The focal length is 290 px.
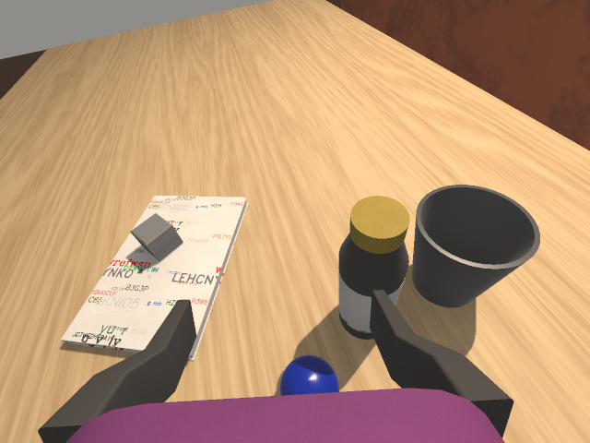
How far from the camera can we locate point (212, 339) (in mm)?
244

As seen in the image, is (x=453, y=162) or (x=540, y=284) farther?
(x=453, y=162)

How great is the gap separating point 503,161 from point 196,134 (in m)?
0.435

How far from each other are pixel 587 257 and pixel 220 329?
328 mm

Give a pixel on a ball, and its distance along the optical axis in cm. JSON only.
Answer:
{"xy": [309, 377], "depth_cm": 18.1}

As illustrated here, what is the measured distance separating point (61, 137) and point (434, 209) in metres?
0.618

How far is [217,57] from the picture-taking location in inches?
27.36

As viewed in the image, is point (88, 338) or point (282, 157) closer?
point (88, 338)

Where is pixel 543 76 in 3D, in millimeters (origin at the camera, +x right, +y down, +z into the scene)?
(411, -240, 475)

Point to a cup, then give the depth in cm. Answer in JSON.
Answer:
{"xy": [469, 237], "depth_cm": 24.1}

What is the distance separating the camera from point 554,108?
47.3 centimetres

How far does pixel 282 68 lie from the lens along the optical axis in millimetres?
605

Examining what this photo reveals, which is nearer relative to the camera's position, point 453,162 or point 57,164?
point 453,162

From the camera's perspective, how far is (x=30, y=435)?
8.36 inches

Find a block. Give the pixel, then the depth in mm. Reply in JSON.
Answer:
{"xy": [157, 236], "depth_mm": 274}

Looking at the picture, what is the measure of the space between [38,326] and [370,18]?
1.106 meters

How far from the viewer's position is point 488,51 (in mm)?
559

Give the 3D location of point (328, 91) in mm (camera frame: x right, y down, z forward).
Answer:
(60, -231, 513)

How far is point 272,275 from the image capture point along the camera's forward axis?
0.912 feet

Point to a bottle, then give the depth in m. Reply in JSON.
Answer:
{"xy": [371, 260], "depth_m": 0.156}

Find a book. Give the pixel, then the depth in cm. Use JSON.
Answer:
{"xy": [159, 284], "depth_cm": 27.3}

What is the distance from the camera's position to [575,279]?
24.2 cm
